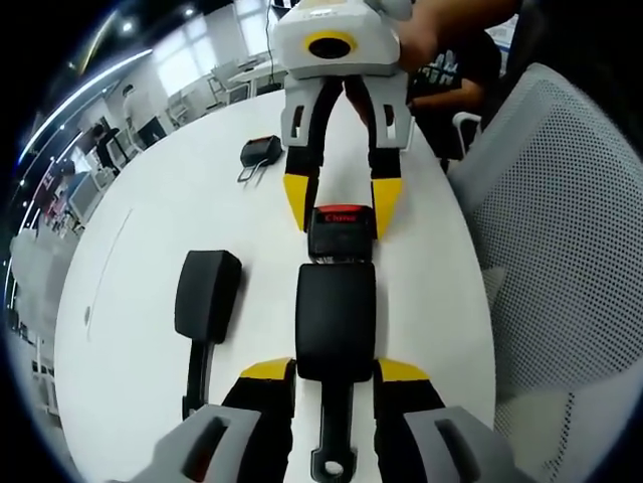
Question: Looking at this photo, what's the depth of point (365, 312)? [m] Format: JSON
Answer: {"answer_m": 0.111}

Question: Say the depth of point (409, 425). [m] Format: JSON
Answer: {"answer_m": 0.046}

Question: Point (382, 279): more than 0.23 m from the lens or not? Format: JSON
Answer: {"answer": false}

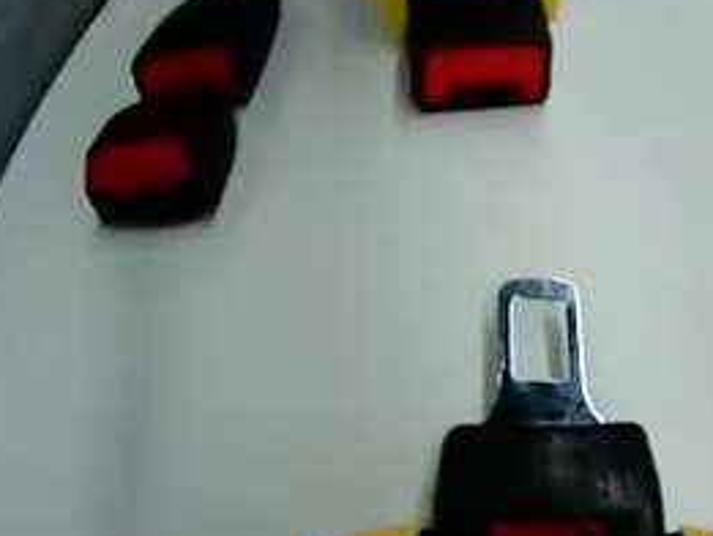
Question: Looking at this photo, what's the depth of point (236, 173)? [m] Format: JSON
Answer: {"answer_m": 0.208}

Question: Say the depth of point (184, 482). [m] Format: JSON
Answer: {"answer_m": 0.149}

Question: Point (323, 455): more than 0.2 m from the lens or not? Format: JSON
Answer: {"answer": false}

